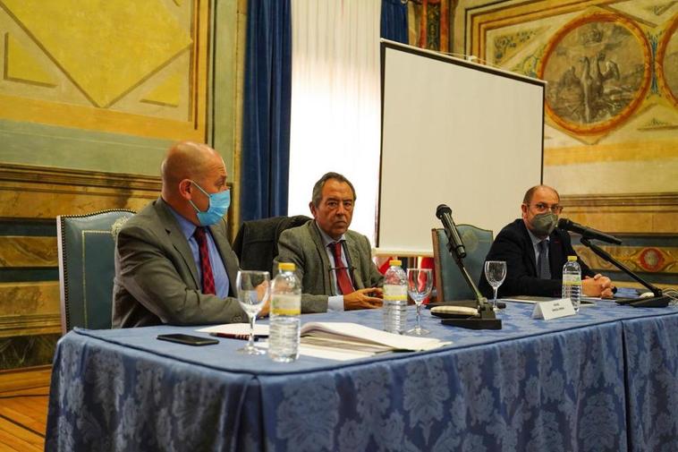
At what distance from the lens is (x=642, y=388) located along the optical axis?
248 centimetres

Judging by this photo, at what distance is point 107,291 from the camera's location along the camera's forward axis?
2686 millimetres

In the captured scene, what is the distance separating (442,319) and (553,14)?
512 cm

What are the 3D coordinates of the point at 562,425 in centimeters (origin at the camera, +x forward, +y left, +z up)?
(211, -59, -53)

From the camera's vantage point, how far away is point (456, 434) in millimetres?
1783

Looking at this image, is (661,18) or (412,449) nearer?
(412,449)

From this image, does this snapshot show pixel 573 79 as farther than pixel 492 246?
Yes

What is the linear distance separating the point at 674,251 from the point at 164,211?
15.5 feet

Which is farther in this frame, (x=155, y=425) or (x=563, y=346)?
(x=563, y=346)

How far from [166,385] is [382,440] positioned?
1.46 feet

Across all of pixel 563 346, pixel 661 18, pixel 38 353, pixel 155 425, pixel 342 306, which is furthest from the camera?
pixel 661 18

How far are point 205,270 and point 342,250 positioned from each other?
1.03 meters

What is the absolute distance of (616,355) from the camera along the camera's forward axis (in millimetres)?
2367

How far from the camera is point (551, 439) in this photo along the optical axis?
6.85 feet

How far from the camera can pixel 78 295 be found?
2637 mm

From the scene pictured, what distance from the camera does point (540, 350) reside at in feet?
6.75

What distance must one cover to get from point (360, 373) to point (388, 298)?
21.6 inches

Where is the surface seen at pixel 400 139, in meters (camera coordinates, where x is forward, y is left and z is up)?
(5.51, -0.43, 0.60)

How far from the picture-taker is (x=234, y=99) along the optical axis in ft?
18.6

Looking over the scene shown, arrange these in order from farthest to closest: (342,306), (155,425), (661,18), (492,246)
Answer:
(661,18) > (492,246) > (342,306) > (155,425)

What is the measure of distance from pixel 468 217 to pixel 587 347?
3827 mm

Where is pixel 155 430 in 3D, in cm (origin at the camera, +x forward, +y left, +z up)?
(161, 37, -42)

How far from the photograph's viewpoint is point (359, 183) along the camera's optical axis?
21.4ft
